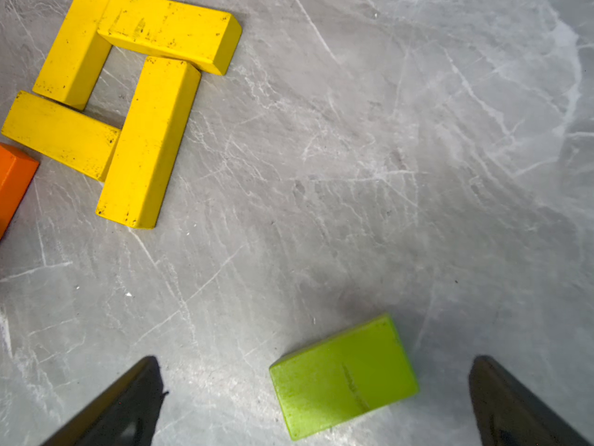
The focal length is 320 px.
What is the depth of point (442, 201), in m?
0.147
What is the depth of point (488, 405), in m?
0.086
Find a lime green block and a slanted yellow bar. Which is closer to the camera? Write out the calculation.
Lime green block: pixel (347, 374), depth ≈ 13.2 cm
Slanted yellow bar: pixel (144, 154), depth ≈ 17.4 cm
Comparison: 13.2 < 17.4
Closer: lime green block
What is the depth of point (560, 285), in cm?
13.0
